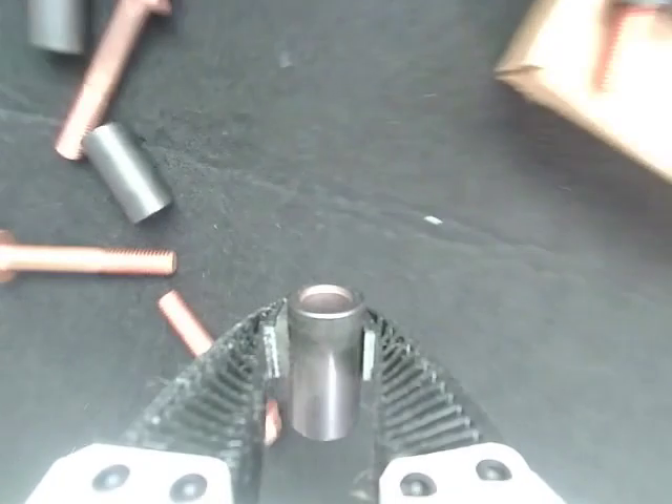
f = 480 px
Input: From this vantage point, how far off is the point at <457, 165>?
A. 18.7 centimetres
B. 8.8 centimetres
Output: A.
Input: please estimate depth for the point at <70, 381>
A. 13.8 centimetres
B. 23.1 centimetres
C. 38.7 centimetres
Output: B.
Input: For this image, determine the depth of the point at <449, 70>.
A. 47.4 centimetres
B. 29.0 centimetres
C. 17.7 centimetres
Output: C.
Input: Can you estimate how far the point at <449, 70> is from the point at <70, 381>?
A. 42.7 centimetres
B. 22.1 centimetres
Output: B.
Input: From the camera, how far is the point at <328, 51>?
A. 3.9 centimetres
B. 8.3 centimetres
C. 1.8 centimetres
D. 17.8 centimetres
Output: D.
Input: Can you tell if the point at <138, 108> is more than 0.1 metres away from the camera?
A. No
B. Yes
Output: B.
